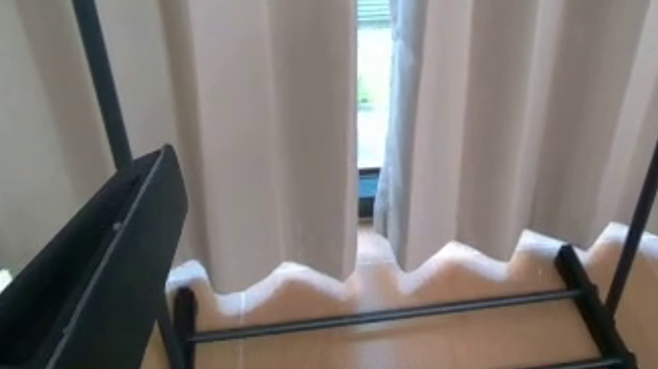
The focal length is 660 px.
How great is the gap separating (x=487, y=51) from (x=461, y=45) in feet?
0.16

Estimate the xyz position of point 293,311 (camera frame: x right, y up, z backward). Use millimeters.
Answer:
(-64, -238, -1246)

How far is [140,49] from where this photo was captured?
0.99 m

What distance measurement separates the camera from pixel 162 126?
3.535 feet

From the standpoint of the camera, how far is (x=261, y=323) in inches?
48.15

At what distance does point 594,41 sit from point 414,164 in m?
0.35

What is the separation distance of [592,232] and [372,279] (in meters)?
0.45

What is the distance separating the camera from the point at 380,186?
1.24 metres

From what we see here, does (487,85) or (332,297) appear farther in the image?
(332,297)

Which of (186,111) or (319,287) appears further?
(319,287)

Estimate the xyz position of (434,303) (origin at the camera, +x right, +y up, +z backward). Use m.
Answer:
(0.202, -0.226, -1.243)

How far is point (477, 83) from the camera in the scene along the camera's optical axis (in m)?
1.08

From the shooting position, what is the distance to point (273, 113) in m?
1.10

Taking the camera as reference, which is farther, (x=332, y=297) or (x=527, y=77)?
(x=332, y=297)

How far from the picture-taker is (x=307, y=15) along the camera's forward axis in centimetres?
98.0

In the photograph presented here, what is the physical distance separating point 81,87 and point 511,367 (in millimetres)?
828

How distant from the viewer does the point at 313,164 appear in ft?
3.75

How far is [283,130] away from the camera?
1.12 metres

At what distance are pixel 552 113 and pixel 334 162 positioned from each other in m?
0.40

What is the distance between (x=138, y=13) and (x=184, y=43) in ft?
0.24

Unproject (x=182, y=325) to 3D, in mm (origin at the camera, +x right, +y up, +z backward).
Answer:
(-259, -252, -1202)
